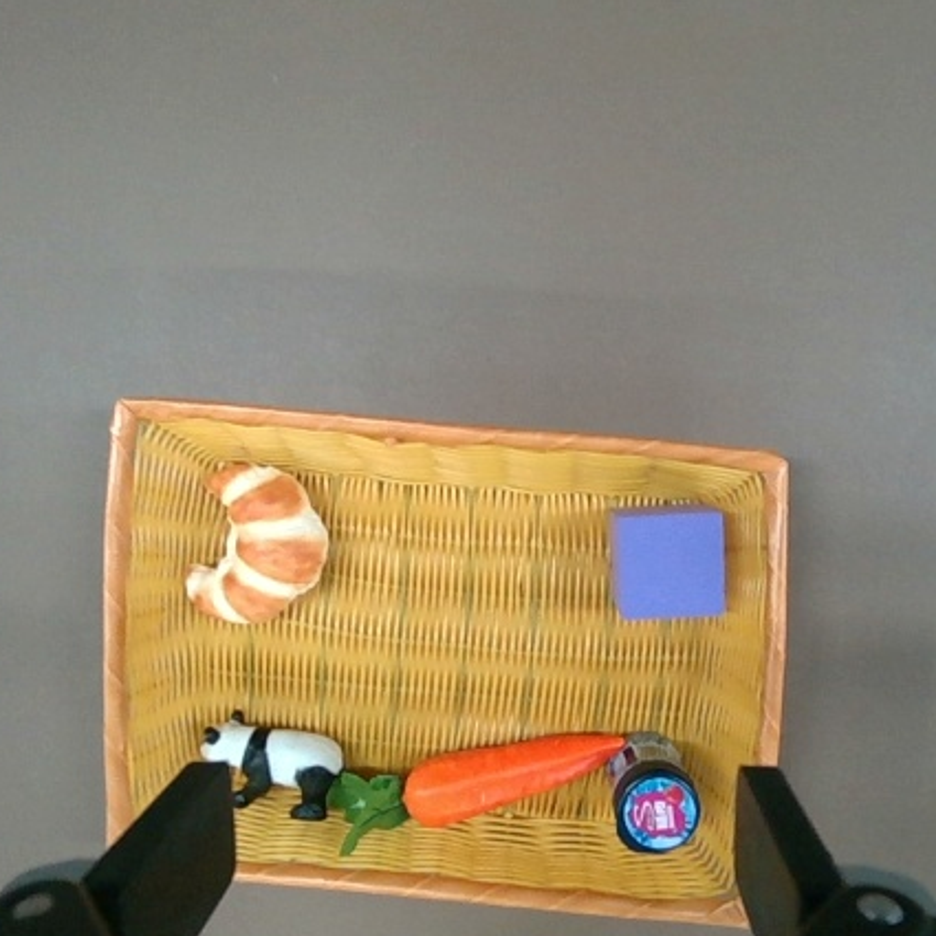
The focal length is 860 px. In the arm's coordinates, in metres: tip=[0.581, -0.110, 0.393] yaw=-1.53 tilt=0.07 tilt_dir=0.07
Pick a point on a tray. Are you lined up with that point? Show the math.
Tray: pixel (465, 595)
Spot straight below the gripper: (525, 578)
Offset right in the image: about -0.038 m
Offset up in the image: about -0.010 m
Image right, in the arm's axes = (cos(yaw), sin(yaw)) = (cos(-1.53), sin(-1.53)) = (0.041, -0.999)
Image up, in the arm's axes = (-sin(yaw), cos(yaw)) = (0.999, 0.041)
Move = offset right * image right + offset up * image up = -0.038 * (0.041, -0.999) + (-0.010) * (0.999, 0.041) = (-0.012, 0.038) m
New position = tip + move = (0.581, -0.110) + (-0.012, 0.038) = (0.569, -0.072) m
Length of the move = sqrt((-0.012)^2 + 0.038^2) = 0.040 m
Lined up (within 0.02 m)? 0.040 >= 0.02, so no
